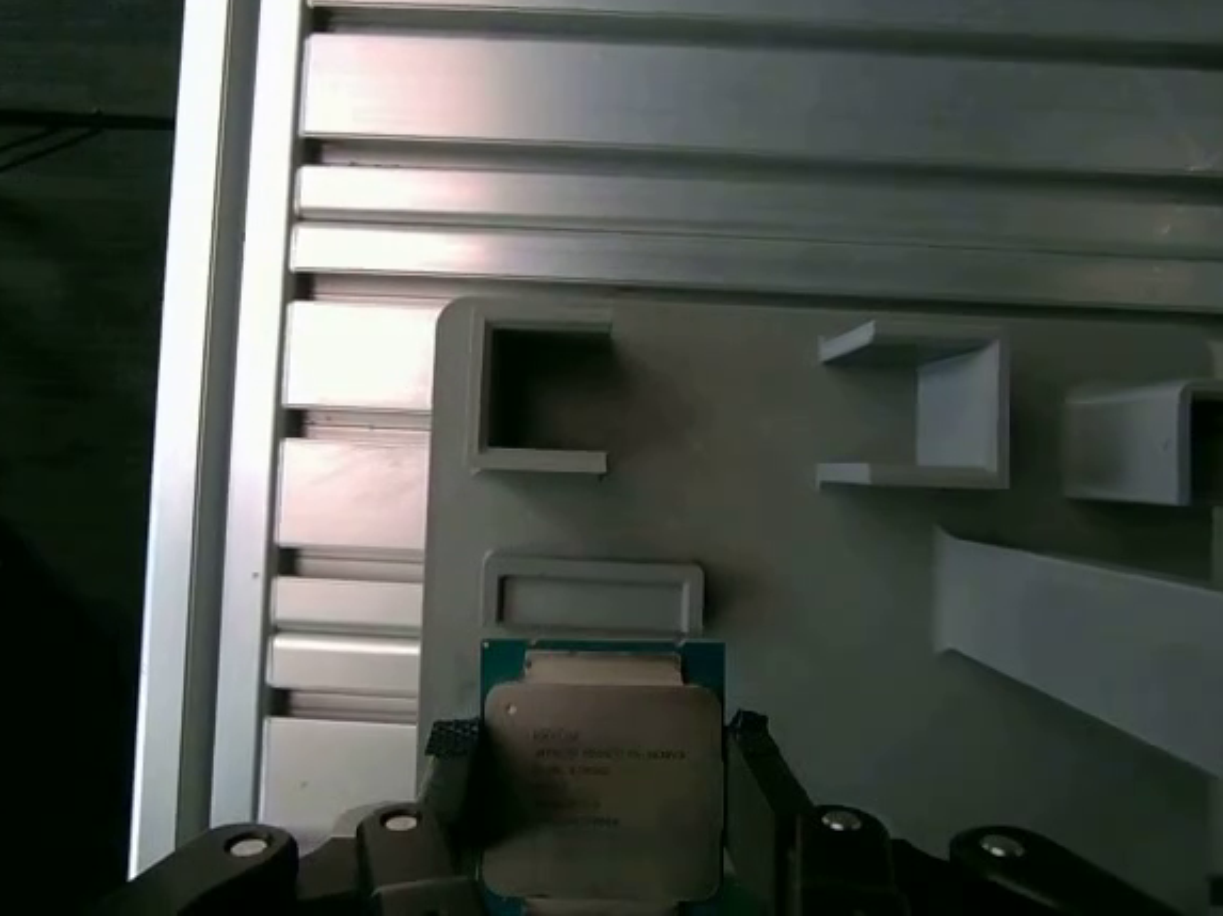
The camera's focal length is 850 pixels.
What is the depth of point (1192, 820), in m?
0.231
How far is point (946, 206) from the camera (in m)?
0.245
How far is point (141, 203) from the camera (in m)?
1.111
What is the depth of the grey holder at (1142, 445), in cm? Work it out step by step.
Real size ≈ 2.9 cm
Edge pixels: (1150, 385), (1150, 502)
Size in the image = 502 - 385 = 117 px
Distance from the camera = focal length * real size / size in the image = 850 * 2.9 / 117 = 21.1 cm
